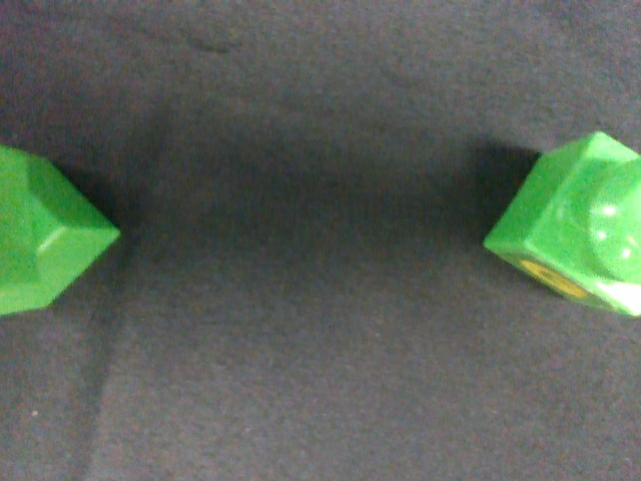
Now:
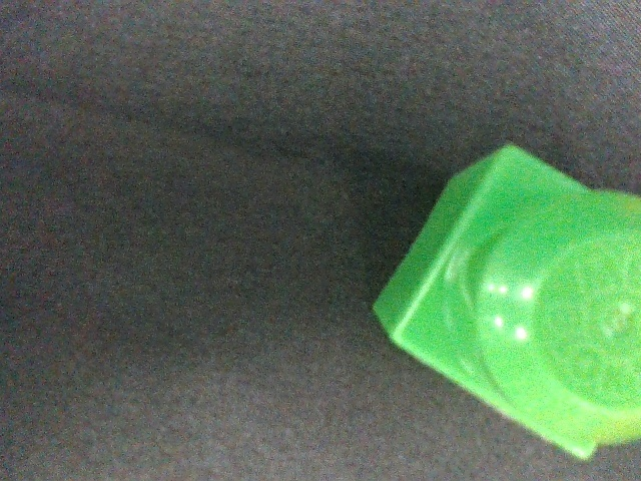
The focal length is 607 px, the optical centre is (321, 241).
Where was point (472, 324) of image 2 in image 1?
[580, 233]
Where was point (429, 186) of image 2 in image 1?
[524, 162]
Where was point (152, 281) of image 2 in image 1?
[329, 222]
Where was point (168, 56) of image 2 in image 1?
[346, 67]
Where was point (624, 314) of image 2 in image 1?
out of view
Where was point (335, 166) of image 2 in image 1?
[459, 146]
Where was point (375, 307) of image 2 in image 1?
[485, 244]
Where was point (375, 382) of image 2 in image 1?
[481, 297]
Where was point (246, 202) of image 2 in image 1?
[396, 170]
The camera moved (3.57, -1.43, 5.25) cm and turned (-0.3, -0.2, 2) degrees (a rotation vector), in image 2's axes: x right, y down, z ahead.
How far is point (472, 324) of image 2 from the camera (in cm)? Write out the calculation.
Match in image 1: (580, 233)
Lens distortion: small
With the camera's turn undone = (580, 233) rotated by (0.3, 0.2, -2) degrees = (582, 221)
Shift in x = 582 - 472 = 110 px
Pixels from centre = 582 - 321 = 261 px
Depth = (focal length * move right - pixels from centre * move ahead) / shift = (607 * 3.57 - 261 * 5.25) / 110 = (2166.99 - 1370.25) / 110 = 796.74 / 110 = 7.2 cm
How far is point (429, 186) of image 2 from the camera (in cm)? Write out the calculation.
Match in image 1: (524, 162)
Lens distortion: small
With the camera's turn undone = (524, 162) rotated by (0.3, 0.2, -2) degrees = (524, 152)
Shift in x = 524 - 429 = 95 px
Pixels from centre = 524 - 321 = 203 px
Depth = (focal length * move right - pixels from centre * move ahead) / shift = (607 * 3.57 - 203 * 5.25) / 95 = (2166.99 - 1065.75) / 95 = 1101.24 / 95 = 11.6 cm
